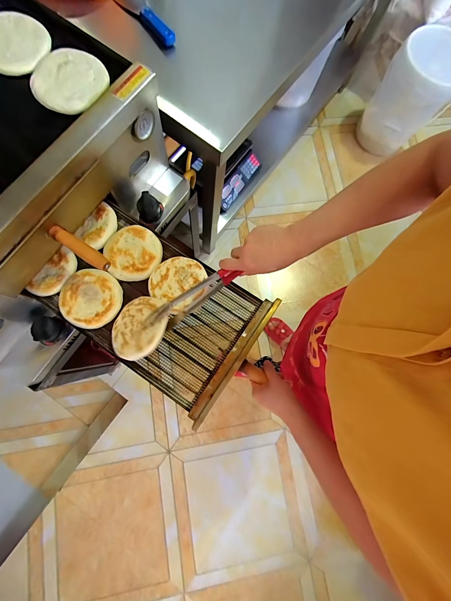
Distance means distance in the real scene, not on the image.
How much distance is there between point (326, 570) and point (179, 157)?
1.850m

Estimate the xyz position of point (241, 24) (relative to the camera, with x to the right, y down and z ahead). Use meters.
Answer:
(0.050, -0.866, 0.803)

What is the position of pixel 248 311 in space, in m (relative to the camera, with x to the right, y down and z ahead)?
(0.051, 0.025, 0.571)

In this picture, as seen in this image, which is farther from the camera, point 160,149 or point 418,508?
point 160,149

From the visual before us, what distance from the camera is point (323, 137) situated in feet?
4.907

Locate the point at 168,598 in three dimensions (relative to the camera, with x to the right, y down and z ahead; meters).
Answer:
(-0.231, 1.207, 1.038)

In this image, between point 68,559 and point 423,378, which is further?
point 68,559

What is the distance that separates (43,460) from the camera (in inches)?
46.04

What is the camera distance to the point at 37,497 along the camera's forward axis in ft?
3.980

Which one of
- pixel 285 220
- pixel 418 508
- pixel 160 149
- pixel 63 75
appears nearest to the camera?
pixel 418 508

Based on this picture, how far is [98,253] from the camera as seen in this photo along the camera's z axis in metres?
0.465

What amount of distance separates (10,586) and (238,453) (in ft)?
3.392

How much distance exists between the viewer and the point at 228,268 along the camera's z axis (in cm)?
44.6

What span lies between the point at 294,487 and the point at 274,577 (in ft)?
1.245

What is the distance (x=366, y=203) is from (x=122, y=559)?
153.3cm

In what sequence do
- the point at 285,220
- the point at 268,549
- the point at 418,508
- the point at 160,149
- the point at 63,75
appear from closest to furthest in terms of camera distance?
the point at 418,508
the point at 63,75
the point at 160,149
the point at 268,549
the point at 285,220

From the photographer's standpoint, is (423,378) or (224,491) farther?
(224,491)

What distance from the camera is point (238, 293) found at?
0.572m

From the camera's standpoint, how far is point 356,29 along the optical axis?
4.388 ft

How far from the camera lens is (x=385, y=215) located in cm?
36.6

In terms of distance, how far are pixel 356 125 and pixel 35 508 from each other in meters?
2.679

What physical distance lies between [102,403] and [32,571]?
0.666 m

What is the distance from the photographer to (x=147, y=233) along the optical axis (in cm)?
57.6
